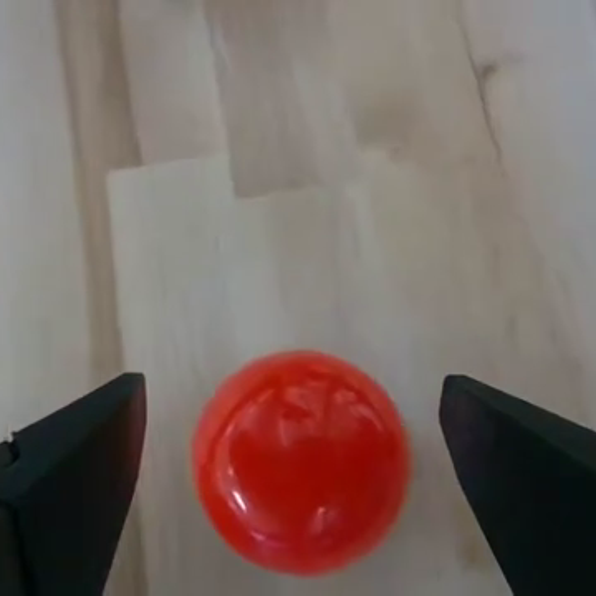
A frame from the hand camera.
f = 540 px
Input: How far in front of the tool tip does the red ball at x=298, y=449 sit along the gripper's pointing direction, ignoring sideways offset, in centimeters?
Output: ~0.8 cm
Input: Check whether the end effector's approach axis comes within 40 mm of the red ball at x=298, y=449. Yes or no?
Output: Yes
